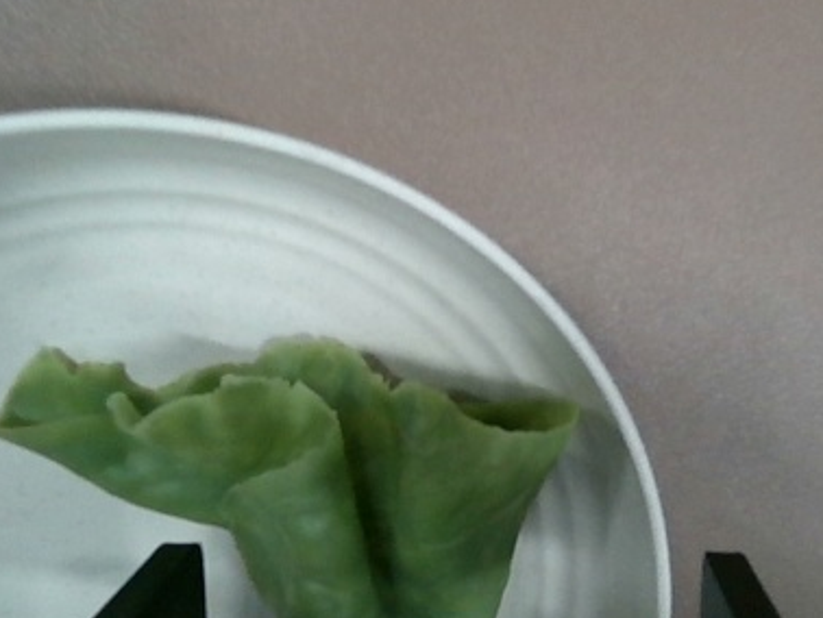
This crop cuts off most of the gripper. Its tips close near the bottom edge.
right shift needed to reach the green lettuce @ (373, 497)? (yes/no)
no
